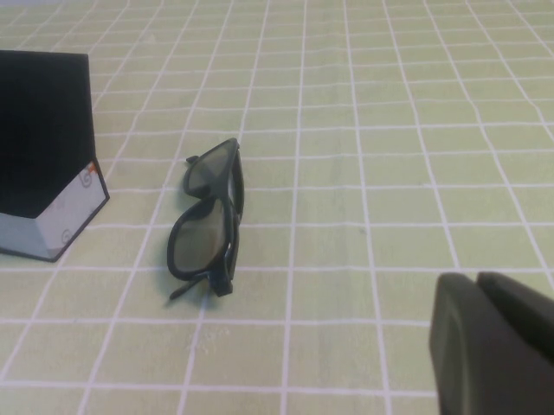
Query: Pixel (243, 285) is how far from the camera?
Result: 31.6 centimeters
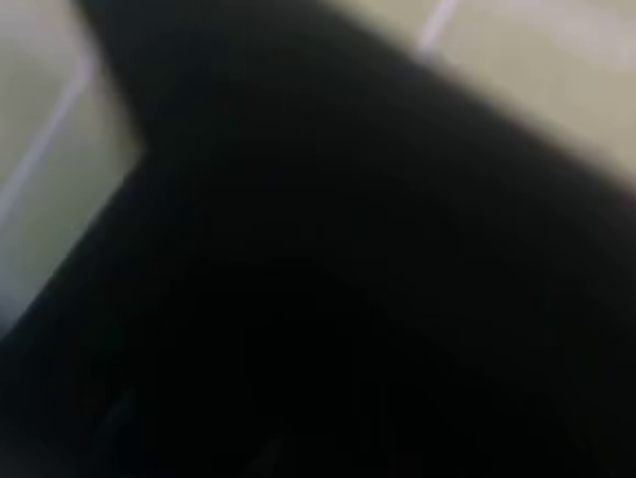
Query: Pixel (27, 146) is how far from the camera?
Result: 24.0 centimeters
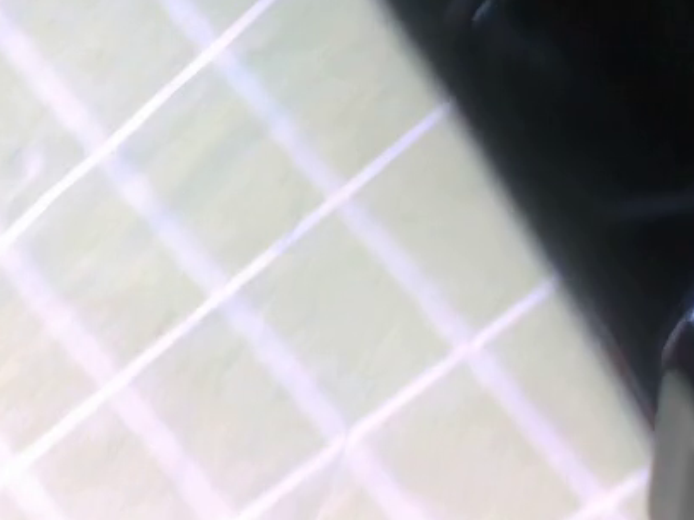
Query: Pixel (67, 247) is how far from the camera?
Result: 27.7 centimeters
